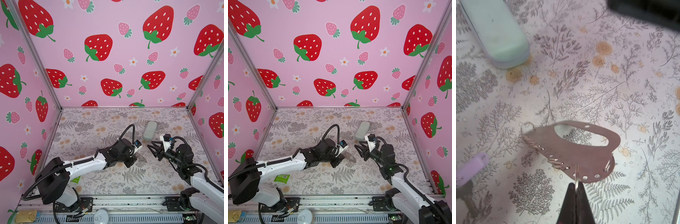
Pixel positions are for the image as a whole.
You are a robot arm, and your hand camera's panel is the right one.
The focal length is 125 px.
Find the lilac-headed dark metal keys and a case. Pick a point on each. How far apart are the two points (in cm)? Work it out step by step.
Lilac-headed dark metal keys: pixel (469, 168), depth ≈ 18.1 cm
Case: pixel (495, 29), depth ≈ 20.7 cm
Offset across the image ≈ 20.7 cm
Depth offset = 20.7 - 18.1 = 2.6 cm
Total distance = √(offset across the image² + depth offset²) = √(20.7² + 2.6²) = 20.9 cm
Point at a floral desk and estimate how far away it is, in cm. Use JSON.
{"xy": [596, 77], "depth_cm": 26.3}
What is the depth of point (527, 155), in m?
0.20
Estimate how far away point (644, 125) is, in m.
0.24
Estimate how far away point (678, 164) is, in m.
0.23
